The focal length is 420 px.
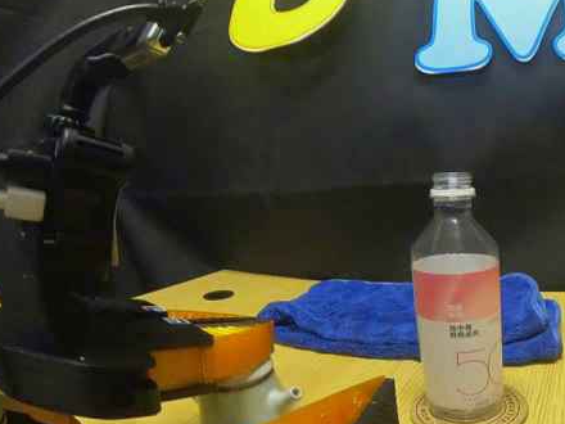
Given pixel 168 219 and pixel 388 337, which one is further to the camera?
pixel 168 219

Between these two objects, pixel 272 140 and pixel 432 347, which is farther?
pixel 272 140

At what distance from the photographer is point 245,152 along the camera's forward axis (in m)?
0.777

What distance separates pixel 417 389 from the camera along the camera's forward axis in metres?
0.293

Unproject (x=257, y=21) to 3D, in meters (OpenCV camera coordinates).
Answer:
(-0.090, -0.407, 0.750)

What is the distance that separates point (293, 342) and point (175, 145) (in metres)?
0.587

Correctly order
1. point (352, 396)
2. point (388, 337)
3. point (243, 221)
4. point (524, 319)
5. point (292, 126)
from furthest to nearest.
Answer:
point (243, 221)
point (292, 126)
point (388, 337)
point (524, 319)
point (352, 396)

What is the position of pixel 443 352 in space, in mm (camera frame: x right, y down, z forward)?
(90, 98, 224)

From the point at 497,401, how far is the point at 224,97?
2.487 feet

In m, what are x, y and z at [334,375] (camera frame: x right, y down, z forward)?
(0.034, 0.162, 0.345)

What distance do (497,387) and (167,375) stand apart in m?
0.204

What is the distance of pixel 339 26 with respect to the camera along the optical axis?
633 mm

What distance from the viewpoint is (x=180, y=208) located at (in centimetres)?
87.7

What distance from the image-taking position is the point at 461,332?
21.5 centimetres

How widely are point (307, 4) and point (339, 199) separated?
400 millimetres

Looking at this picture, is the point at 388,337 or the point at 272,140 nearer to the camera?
the point at 388,337

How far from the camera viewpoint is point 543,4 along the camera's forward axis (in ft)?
1.394

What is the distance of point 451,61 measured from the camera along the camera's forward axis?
514mm

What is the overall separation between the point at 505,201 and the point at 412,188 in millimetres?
136

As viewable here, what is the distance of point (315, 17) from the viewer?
660 millimetres

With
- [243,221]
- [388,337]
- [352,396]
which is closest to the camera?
[352,396]

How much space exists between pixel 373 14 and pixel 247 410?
62.3cm

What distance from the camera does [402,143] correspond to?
0.574m
